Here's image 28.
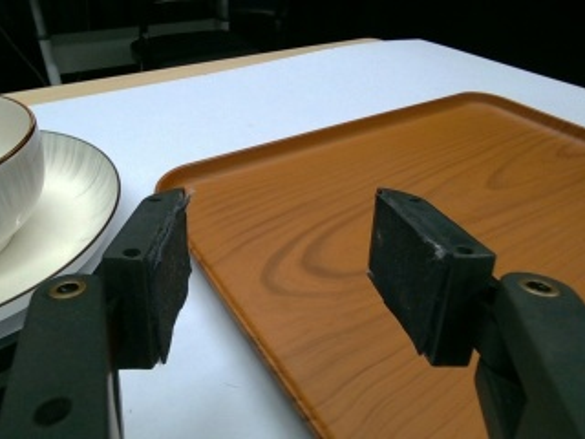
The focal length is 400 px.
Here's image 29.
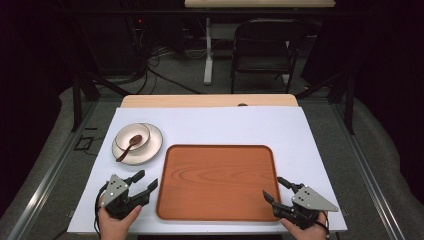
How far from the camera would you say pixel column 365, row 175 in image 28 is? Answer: 29.9 cm
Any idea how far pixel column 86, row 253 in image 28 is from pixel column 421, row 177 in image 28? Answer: 23.4 cm
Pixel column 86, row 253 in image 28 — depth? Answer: 18.2 cm
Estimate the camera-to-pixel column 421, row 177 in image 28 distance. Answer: 30.4 cm
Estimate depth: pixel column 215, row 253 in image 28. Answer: 21.4 cm
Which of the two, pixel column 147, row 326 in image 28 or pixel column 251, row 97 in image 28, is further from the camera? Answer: pixel column 251, row 97 in image 28
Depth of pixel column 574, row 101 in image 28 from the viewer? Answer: 48.0 cm
